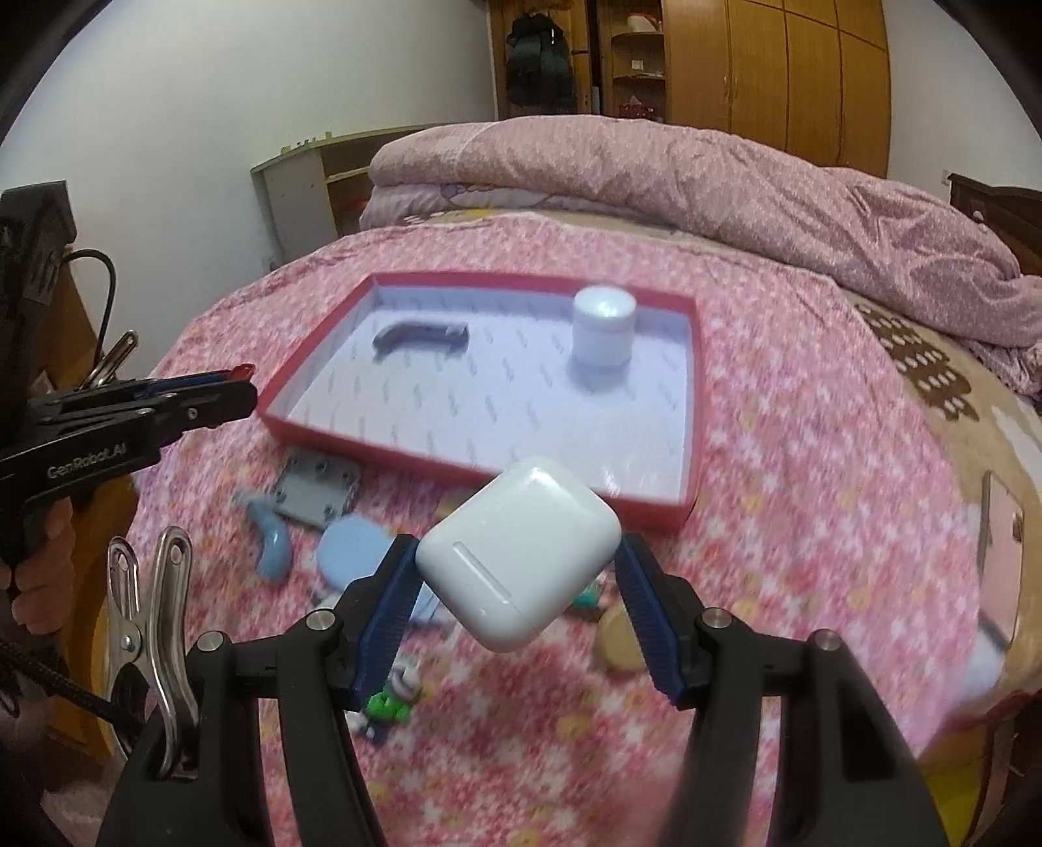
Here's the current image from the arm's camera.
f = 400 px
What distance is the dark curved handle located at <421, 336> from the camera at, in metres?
0.30 metres
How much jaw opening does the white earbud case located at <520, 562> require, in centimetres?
5 centimetres
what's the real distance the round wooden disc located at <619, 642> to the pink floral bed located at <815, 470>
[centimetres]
15 centimetres
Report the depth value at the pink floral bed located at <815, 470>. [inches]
7 inches
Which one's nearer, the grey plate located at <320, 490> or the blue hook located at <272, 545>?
The blue hook
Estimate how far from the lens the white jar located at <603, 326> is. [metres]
0.24 metres
